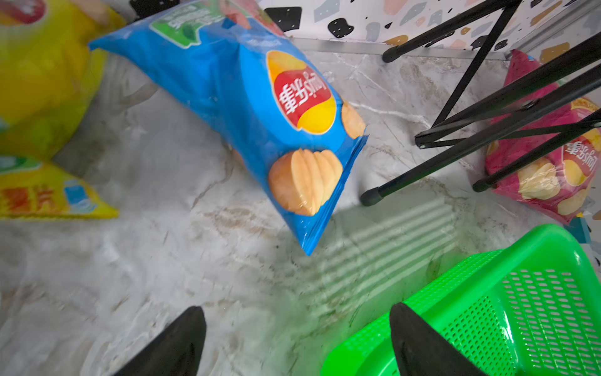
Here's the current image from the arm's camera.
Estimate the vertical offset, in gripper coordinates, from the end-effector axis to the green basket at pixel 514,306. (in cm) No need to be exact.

down by 18 cm

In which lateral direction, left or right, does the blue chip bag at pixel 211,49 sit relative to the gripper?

left

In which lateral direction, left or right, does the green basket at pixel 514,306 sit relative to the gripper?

right

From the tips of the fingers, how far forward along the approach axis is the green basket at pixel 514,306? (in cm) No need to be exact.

14 cm

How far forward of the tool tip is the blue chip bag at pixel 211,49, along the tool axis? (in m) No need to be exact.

0.11 m

